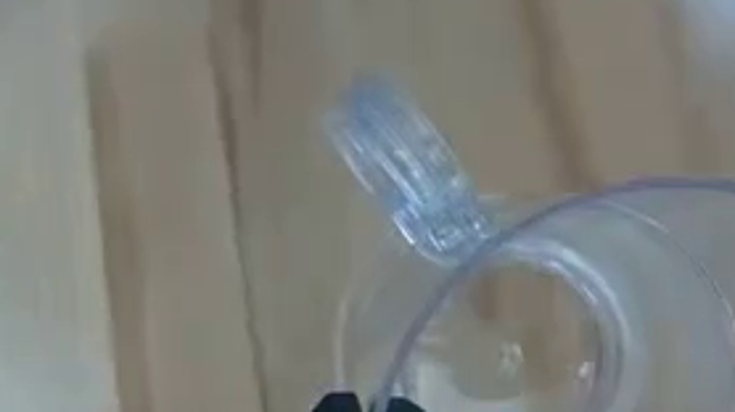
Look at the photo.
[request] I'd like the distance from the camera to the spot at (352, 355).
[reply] About 28.3 cm.
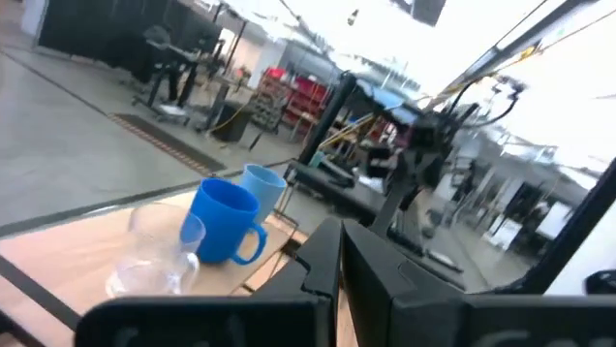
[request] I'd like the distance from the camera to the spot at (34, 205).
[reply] About 148.8 cm.
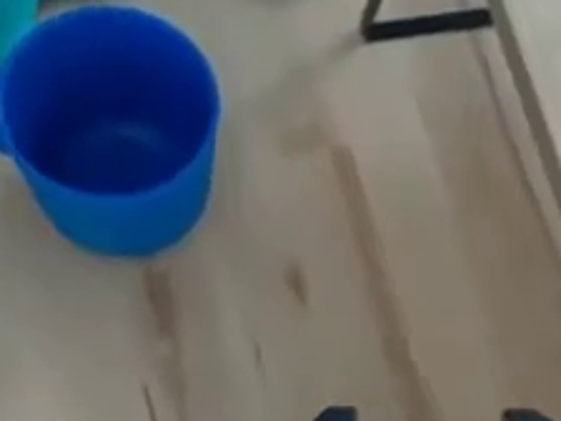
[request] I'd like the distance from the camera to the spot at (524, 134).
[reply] About 46.0 cm.
